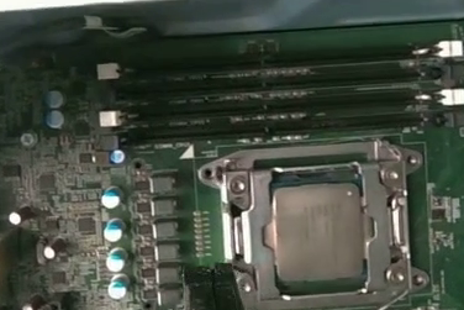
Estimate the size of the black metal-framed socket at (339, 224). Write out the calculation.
Real size ≈ 8.1 cm
Edges: (227, 232), (407, 220)
Size in pixels = √((407 - 227)² + (232 - 220)²) = 180 px
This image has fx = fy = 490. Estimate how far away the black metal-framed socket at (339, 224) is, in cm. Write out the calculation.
Depth = focal length · real size / size in pixels = 490 · 8.1 / 180 = 22.1 cm
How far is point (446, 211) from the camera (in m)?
0.226
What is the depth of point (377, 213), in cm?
21.9
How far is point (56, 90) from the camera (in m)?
0.219
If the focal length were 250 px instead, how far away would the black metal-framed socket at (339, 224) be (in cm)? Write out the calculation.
Depth = focal length · real size / size in pixels = 250 · 8.1 / 180 = 11.2 cm
